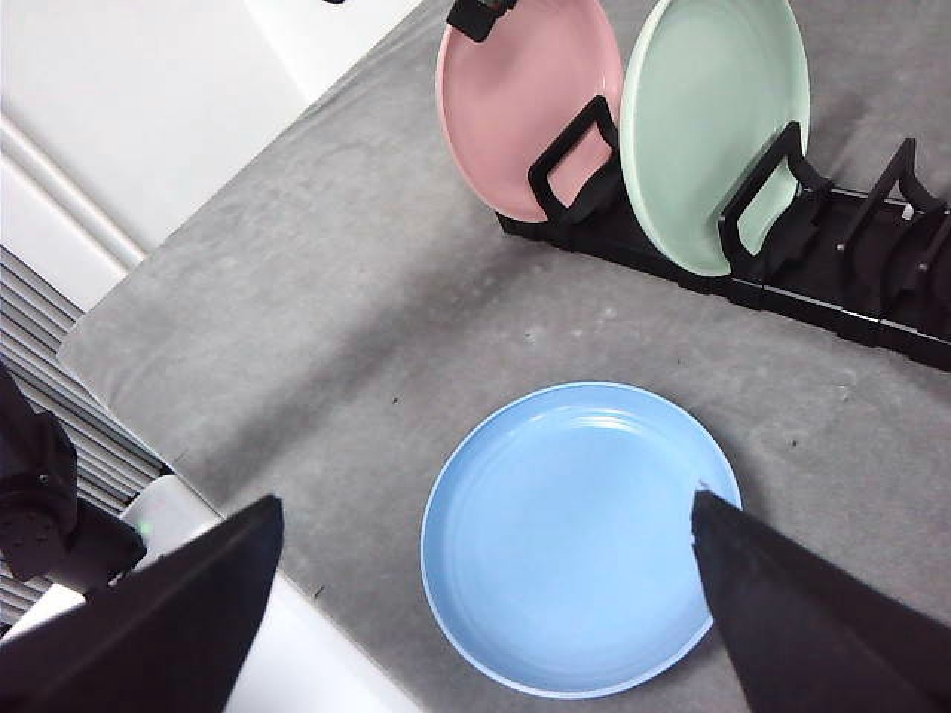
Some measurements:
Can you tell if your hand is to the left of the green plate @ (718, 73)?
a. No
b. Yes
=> b
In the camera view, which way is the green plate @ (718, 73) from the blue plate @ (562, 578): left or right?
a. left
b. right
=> b
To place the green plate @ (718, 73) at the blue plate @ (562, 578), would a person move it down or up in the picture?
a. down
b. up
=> a
